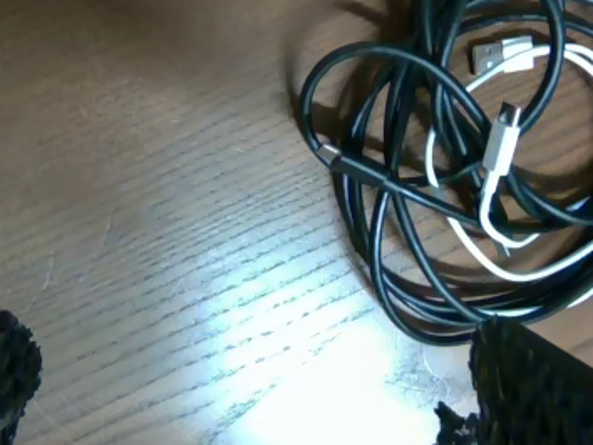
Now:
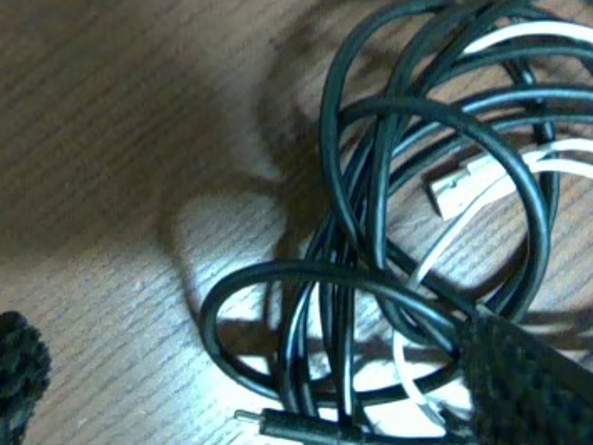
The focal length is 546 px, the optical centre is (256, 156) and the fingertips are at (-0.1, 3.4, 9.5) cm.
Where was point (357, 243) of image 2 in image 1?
[431, 55]
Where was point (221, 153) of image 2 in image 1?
out of view
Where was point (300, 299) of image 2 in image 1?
[368, 98]
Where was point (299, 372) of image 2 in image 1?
[357, 147]
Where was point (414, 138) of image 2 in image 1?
[477, 1]
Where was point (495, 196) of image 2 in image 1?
[512, 67]
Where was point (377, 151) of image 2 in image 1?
out of view
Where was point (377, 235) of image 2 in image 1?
[445, 53]
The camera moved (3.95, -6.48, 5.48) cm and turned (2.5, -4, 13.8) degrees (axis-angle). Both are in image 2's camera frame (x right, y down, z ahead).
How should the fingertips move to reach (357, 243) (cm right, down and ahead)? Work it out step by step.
Match in image 1: (431, 55)
Lens distortion: small
With the camera's turn undone = (431, 55) rotated by (-2.5, 4, -13.8) degrees = (445, 33)
Disparity in y = 33 − 243 = -210 px
Pixels from centre = 33 − 156 = -123 px
Depth = (focal length × move down − pixels from centre × move ahead) ÷ disparity = (546 × (-6.48) − (-123) × 5.48) ÷ (-210) = (-3538.08 − (-674.04)) ÷ (-210) = -2864.04 ÷ (-210) = 13.6 cm
Right of the camera = (x − centre x) × depth ÷ focal length = (357 − 256) × 13.6 ÷ 546 = 2.5 cm
Down from the camera = (y − centre y) × depth ÷ focal length = (243 − 156) × 13.6 ÷ 546 = 2.2 cm
Offset = (right, down, depth) − fingertips = (2.5, 2.2, 13.6) − (-0.1, 3.4, 9.5) = (2.6, -1.2, 4.1) cm
Between the fingers? no
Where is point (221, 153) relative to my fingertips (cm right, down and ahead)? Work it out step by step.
Match in image 1: out of view, so can't triangulate
Estimated depth ≈ 15.2 cm
Right of the camera = (x − centre x) × depth ÷ focal length = (221 − 256) × 15.2 ÷ 546 = -1.0 cm
Down from the camera = (y − centre y) × depth ÷ focal length = (153 − 156) × 15.2 ÷ 546 = -0.1 cm
Offset = (right, down, depth) − fingertips = (-1.0, -0.1, 15.2) − (-0.1, 3.4, 9.5) = (-0.9, -3.5, 5.7) cm
Between the fingers? no
